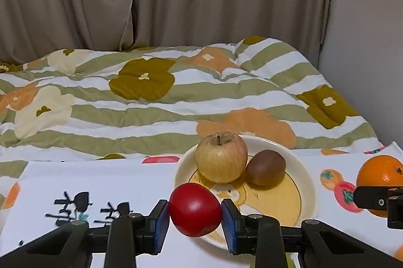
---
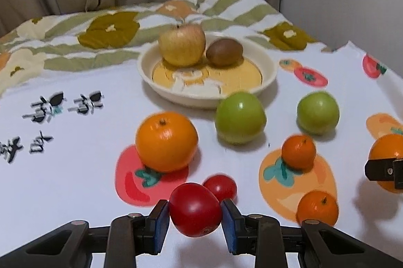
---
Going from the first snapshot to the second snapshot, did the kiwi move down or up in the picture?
up
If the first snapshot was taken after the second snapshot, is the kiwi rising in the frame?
no
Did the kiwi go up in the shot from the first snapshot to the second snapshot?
yes
